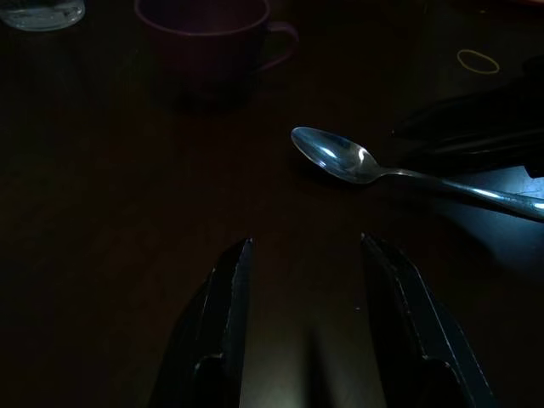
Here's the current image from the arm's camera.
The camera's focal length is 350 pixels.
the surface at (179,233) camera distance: 19.0 cm.
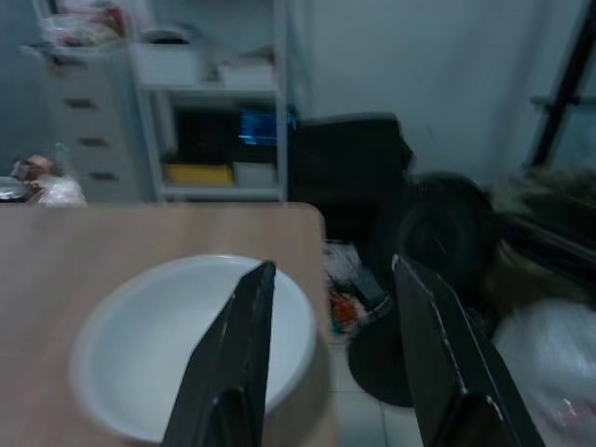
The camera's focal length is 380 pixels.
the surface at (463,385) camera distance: 6.6 cm.
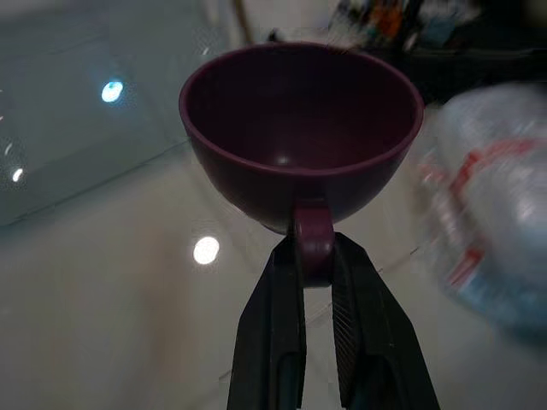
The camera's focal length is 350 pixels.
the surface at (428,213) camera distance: 72.9 cm.
